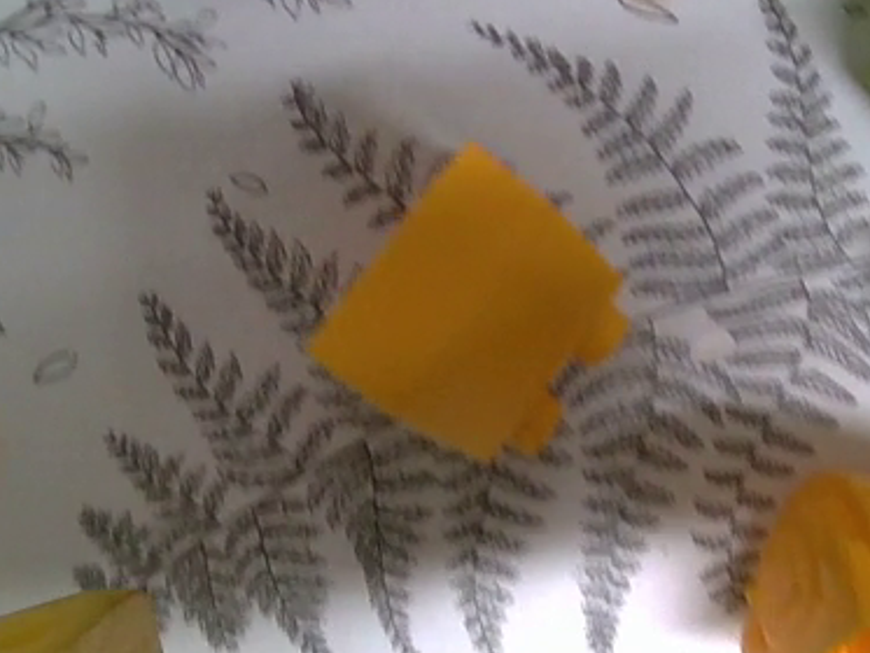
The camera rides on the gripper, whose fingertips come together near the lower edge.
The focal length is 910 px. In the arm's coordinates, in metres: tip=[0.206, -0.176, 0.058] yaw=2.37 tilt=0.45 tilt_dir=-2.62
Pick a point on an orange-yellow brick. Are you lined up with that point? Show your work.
Orange-yellow brick: at (462, 329)
Going straight down, the gripper lands at: (493, 510)
Error right in the image: about -0.006 m
Error up in the image: about 0.030 m
Image right, in the arm's axes = (cos(yaw), sin(yaw)) = (cos(2.37), sin(2.37)) = (-0.717, 0.697)
Image up, in the arm's axes = (-sin(yaw), cos(yaw)) = (-0.697, -0.717)
Move = error right * image right + error up * image up = -0.006 * (-0.717, 0.697) + 0.030 * (-0.697, -0.717) = (-0.017, -0.026) m
Goal = tip + move = (0.206, -0.176) + (-0.017, -0.026) = (0.189, -0.202) m
Length of the move = sqrt((-0.017)^2 + (-0.026)^2) = 0.031 m
Lined up (within 0.02 m)? 0.031 >= 0.02, so no
